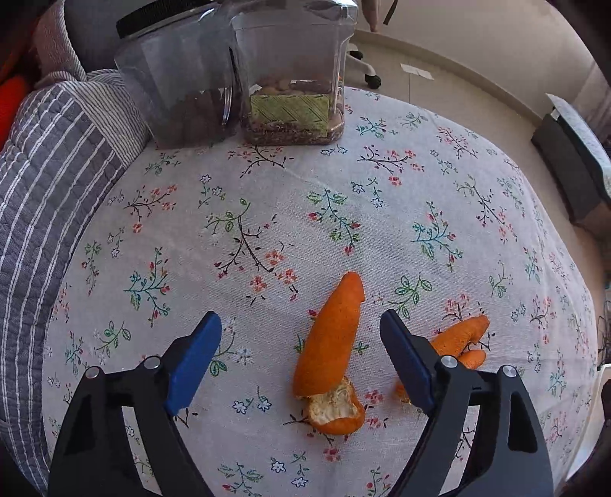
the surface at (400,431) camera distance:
10 cm
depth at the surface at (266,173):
18 cm
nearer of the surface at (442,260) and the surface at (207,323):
The surface at (207,323)
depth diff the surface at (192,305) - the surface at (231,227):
-2 cm
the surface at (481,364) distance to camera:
11 cm
